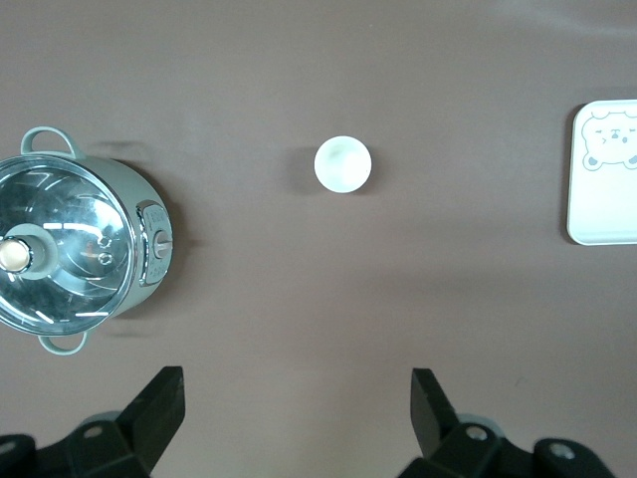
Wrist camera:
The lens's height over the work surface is 62.3 cm.
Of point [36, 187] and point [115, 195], point [115, 195] is higher.
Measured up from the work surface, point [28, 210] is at 10.0 cm.
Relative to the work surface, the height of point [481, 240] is 0.0 cm.
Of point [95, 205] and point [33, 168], point [95, 205] is lower.
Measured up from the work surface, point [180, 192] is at 0.0 cm.
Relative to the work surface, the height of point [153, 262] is 9.4 cm.
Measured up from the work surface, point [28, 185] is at 11.2 cm.
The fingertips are 47.0 cm off the work surface.
